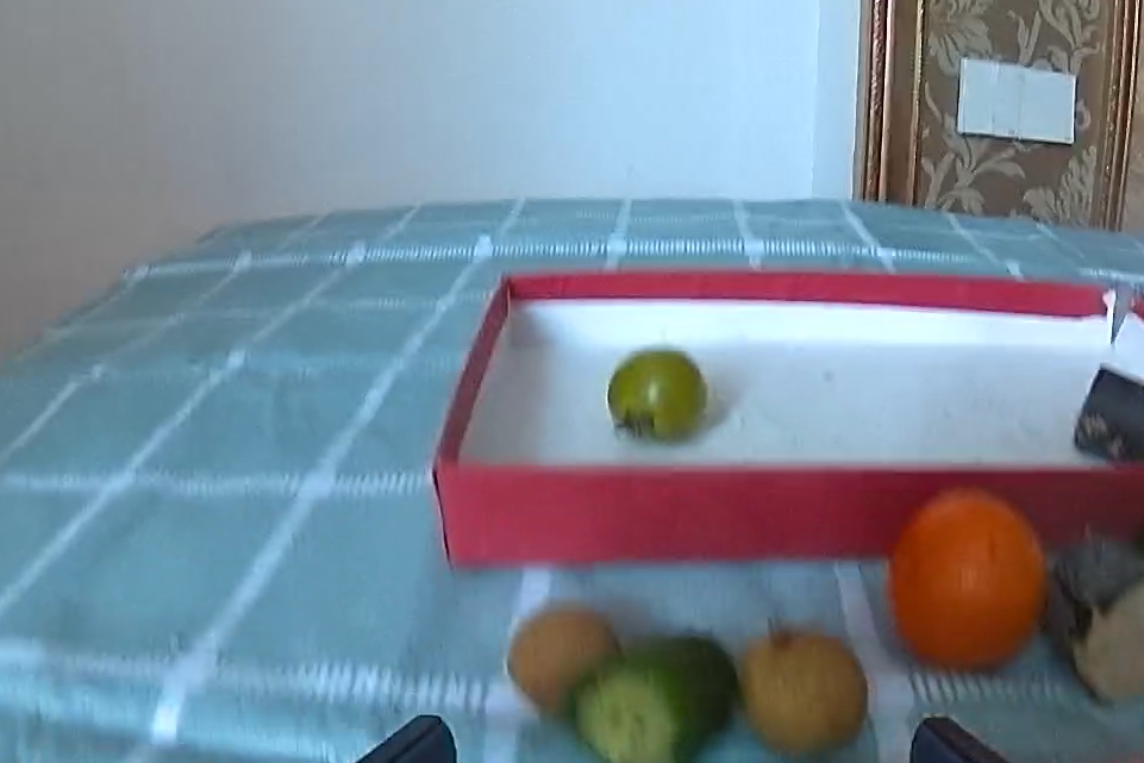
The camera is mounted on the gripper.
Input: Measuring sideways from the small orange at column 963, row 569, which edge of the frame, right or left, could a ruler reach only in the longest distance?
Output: Left.
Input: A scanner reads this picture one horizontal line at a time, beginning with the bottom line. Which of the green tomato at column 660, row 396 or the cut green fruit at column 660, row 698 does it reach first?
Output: The cut green fruit.
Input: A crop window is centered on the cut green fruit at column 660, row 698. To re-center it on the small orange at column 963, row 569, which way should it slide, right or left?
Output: Right.
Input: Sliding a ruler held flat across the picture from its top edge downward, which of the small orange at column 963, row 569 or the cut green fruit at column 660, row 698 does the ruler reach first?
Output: The small orange.
